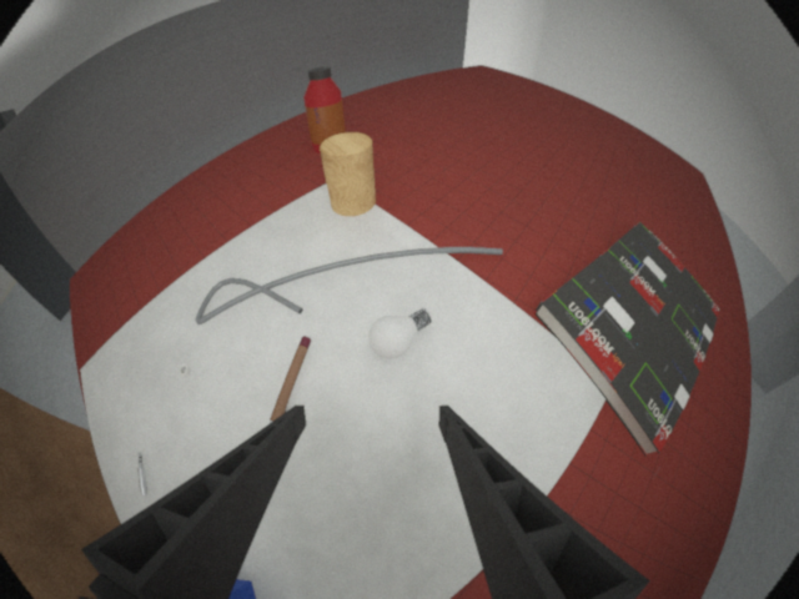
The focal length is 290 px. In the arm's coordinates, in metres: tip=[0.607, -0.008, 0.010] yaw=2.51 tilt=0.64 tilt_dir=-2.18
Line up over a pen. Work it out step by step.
Pen: at (291, 378)
Spot straight below the gripper: (377, 430)
Offset right in the picture ≈ -0.060 m
Offset up in the picture ≈ 0.034 m
Picture right, in the arm's axes = (cos(yaw), sin(yaw)) = (cos(2.51), sin(2.51)) = (-0.807, 0.590)
Picture up, in the arm's axes = (-sin(yaw), cos(yaw)) = (-0.590, -0.807)
Move = offset right × picture right + offset up × picture up = -0.060 × (-0.807, 0.590) + 0.034 × (-0.590, -0.807) = (0.028, -0.063) m
Target = tip + move = (0.607, -0.008) + (0.028, -0.063) = (0.635, -0.071) m
Length of the move = √(0.028² + (-0.063)²) = 0.069 m
Lined up to begin with (within 0.02 m)? 0.069 ≥ 0.02, so no
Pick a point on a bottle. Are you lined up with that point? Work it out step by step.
Bottle: at (323, 106)
Spot straight below the gripper: (377, 430)
Offset right in the picture ≈ -0.073 m
Offset up in the picture ≈ 0.359 m
Picture right, in the arm's axes = (cos(yaw), sin(yaw)) = (cos(2.51), sin(2.51)) = (-0.807, 0.590)
Picture up, in the arm's axes = (-sin(yaw), cos(yaw)) = (-0.590, -0.807)
Move = offset right × picture right + offset up × picture up = -0.073 × (-0.807, 0.590) + 0.359 × (-0.590, -0.807) = (-0.153, -0.333) m
Target = tip + move = (0.607, -0.008) + (-0.153, -0.333) = (0.454, -0.341) m
Length of the move = √((-0.153)² + (-0.333)²) = 0.366 m
Lined up (within 0.02 m)? 0.366 ≥ 0.02, so no
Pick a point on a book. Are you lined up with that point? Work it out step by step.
Book: at (636, 332)
Spot straight below the gripper: (377, 430)
Offset right in the picture ≈ 0.226 m
Offset up in the picture ≈ 0.052 m
Picture right, in the arm's axes = (cos(yaw), sin(yaw)) = (cos(2.51), sin(2.51)) = (-0.807, 0.590)
Picture up, in the arm's axes = (-sin(yaw), cos(yaw)) = (-0.590, -0.807)
Move = offset right × picture right + offset up × picture up = 0.226 × (-0.807, 0.590) + 0.052 × (-0.590, -0.807) = (-0.213, 0.091) m
Target = tip + move = (0.607, -0.008) + (-0.213, 0.091) = (0.394, 0.083) m
Length of the move = √((-0.213)² + 0.091²) = 0.232 m
Lined up (within 0.02 m)? 0.232 ≥ 0.02, so no
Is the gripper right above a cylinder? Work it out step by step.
Cylinder: at (348, 172)
Spot straight below the gripper: (377, 430)
Offset right in the picture ≈ -0.026 m
Offset up in the picture ≈ 0.208 m
Picture right, in the arm's axes = (cos(yaw), sin(yaw)) = (cos(2.51), sin(2.51)) = (-0.807, 0.590)
Picture up, in the arm's axes = (-sin(yaw), cos(yaw)) = (-0.590, -0.807)
Move = offset right × picture right + offset up × picture up = -0.026 × (-0.807, 0.590) + 0.208 × (-0.590, -0.807) = (-0.102, -0.183) m
Target = tip + move = (0.607, -0.008) + (-0.102, -0.183) = (0.505, -0.191) m
Length of the move = √((-0.102)² + (-0.183)²) = 0.210 m
Lined up (within 0.02 m)? 0.210 ≥ 0.02, so no
